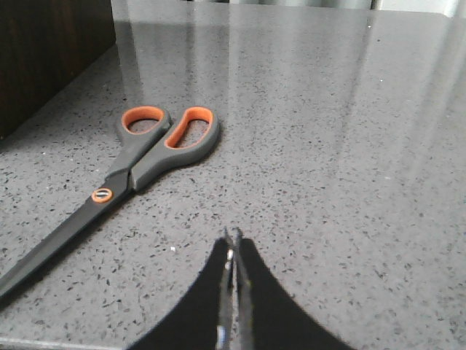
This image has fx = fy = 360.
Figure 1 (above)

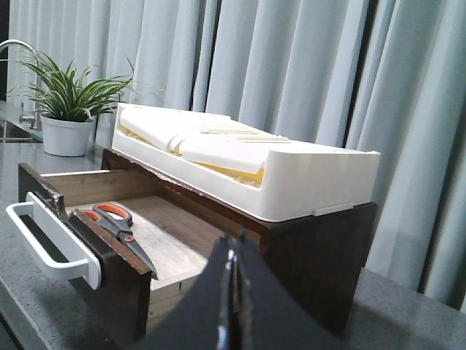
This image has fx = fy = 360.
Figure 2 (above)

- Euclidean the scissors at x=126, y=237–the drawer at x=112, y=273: 9.9 centimeters
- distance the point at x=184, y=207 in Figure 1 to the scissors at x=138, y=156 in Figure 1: 5.0 centimeters
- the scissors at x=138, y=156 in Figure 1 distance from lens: 22.6 centimeters
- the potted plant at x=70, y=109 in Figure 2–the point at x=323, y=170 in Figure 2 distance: 91.4 centimeters
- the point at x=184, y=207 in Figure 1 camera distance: 20.3 centimeters
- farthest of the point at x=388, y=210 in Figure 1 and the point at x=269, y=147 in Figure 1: the point at x=269, y=147 in Figure 1
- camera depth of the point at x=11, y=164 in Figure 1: 23.0 centimeters
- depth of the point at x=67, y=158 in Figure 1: 23.8 centimeters
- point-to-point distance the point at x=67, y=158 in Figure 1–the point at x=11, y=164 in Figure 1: 3.3 centimeters
